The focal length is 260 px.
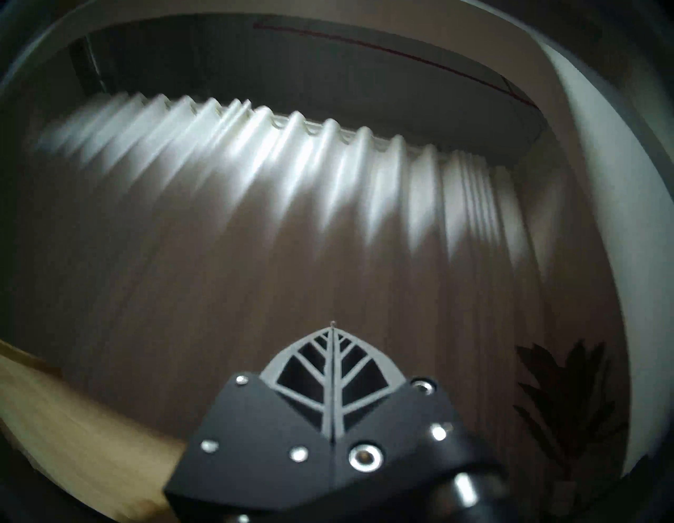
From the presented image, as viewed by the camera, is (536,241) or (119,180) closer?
(119,180)

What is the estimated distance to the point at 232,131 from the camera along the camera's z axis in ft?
4.860

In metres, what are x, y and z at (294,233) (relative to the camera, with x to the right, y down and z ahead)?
(-0.180, -0.126, 1.196)

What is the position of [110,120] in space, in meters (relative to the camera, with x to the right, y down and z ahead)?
(-1.521, -0.954, 1.434)

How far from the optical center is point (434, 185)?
1.459m

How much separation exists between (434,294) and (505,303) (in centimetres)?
36.5

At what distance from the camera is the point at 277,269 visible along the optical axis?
1.093 metres

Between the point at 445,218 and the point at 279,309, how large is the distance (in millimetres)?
995

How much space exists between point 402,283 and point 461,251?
1.263 feet

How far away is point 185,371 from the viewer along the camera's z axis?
0.833 m

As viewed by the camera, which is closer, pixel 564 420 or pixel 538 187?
pixel 564 420

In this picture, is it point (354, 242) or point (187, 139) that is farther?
point (187, 139)

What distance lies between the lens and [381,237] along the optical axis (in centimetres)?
123.3

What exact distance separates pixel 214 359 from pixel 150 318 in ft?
0.997

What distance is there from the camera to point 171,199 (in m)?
1.182

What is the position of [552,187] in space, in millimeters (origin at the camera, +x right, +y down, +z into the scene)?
(1328, -442, 1354)

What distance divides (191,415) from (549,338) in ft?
5.128

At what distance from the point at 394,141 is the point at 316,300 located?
47.54 inches

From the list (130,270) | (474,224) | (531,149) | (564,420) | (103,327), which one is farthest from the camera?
(531,149)

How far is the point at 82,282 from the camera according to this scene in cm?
90.4

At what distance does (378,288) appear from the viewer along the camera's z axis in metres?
1.089

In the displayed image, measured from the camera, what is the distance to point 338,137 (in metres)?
1.621

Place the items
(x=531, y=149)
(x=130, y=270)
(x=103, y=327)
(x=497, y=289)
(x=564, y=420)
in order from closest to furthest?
(x=564, y=420) → (x=103, y=327) → (x=130, y=270) → (x=497, y=289) → (x=531, y=149)
